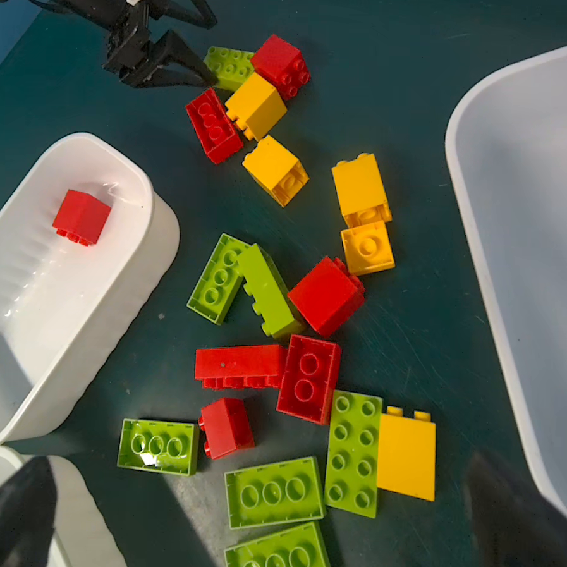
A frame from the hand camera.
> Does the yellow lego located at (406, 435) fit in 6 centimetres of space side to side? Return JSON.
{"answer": true}
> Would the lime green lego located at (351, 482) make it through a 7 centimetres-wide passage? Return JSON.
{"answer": true}
